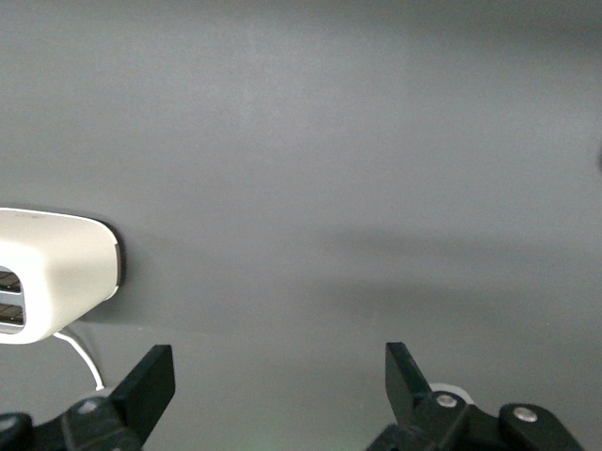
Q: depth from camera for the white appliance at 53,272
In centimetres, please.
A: 42.4 cm
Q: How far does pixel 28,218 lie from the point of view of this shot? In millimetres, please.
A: 515 mm
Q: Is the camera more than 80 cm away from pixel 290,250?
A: no
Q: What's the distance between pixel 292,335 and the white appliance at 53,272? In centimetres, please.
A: 33.9 cm
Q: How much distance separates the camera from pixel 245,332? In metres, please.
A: 0.588 m
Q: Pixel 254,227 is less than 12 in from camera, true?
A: no
